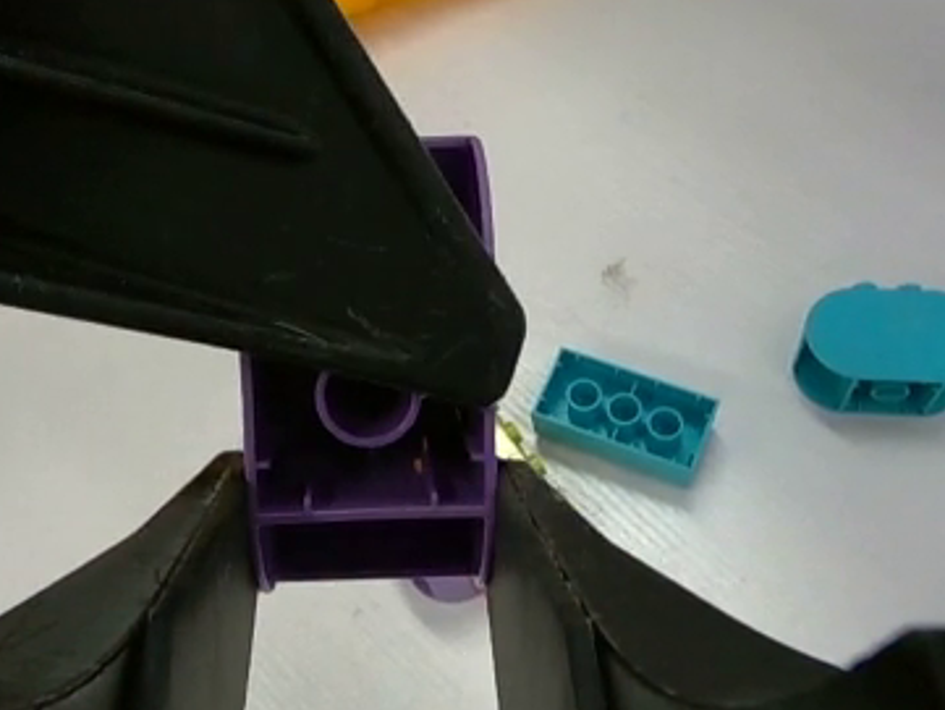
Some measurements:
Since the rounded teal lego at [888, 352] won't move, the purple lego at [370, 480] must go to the right in the image to meet it.
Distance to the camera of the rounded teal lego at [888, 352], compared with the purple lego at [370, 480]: farther.
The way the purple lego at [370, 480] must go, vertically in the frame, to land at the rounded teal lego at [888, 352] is up.
